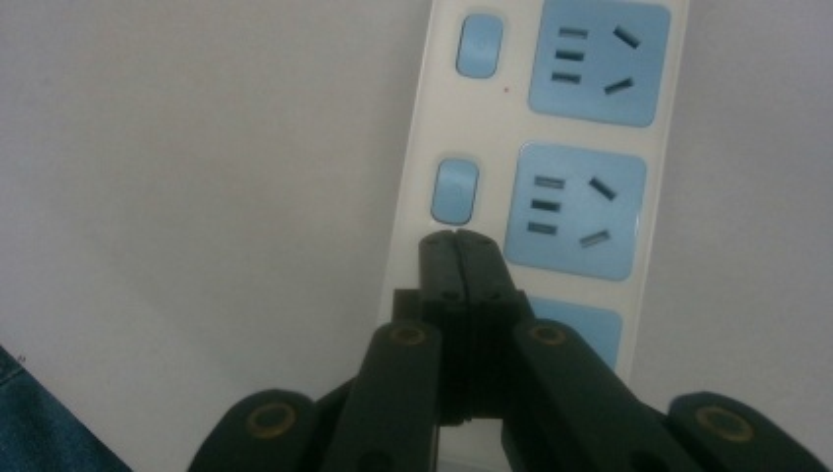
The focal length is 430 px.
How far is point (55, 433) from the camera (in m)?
0.162
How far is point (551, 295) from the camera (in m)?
0.116
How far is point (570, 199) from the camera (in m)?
0.116
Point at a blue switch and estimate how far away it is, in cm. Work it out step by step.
Pixel: (482, 36)
Opposite edges: (459, 42), (498, 49)
Size in the image = sqrt((498 - 459)^2 + (49 - 42)^2) = 40 px
True size: about 1.1 cm
Distance = focal length * true size / size in the image = 430 * 1.1 / 40 = 11.8 cm
